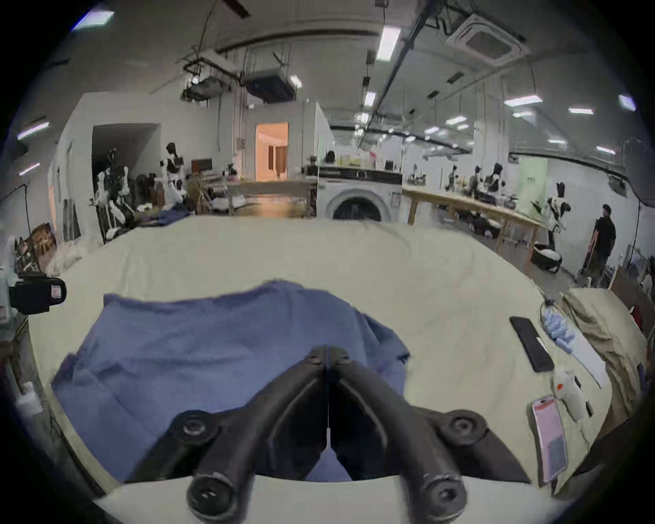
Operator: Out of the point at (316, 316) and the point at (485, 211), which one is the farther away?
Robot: point at (485, 211)
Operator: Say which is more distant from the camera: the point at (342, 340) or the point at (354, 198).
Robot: point at (354, 198)
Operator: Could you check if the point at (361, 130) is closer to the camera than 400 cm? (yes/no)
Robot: no
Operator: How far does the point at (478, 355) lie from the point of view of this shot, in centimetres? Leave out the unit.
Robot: 23.8
